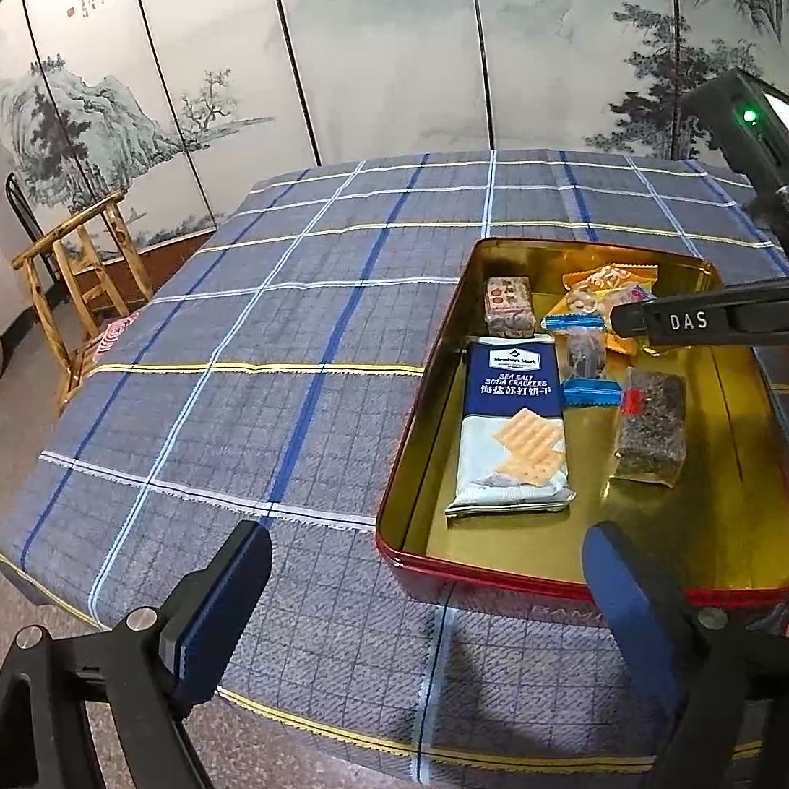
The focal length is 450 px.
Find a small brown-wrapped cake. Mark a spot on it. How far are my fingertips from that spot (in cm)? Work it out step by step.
Where the fingertips would meet: pixel (426, 522), depth ≈ 13.1 cm
Small brown-wrapped cake: pixel (508, 305), depth ≈ 28.4 cm
Ahead = object depth − fingertip depth = 28.4 − 13.1 = 15.3 cm
Right of the fingertips ≈ 5.4 cm
Down from the fingertips ≈ -10.1 cm
Total distance = √(ahead² + right² + down²) = √(15.3² + 5.4² + (-10.1)²) = 19.1 cm
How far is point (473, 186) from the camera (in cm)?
50.5
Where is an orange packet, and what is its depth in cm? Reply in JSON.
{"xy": [608, 284], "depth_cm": 26.6}
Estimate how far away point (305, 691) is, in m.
0.165
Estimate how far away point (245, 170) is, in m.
1.198
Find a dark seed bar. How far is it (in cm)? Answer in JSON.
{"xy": [650, 433], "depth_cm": 20.2}
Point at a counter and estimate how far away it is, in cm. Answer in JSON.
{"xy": [257, 364], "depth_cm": 32.2}
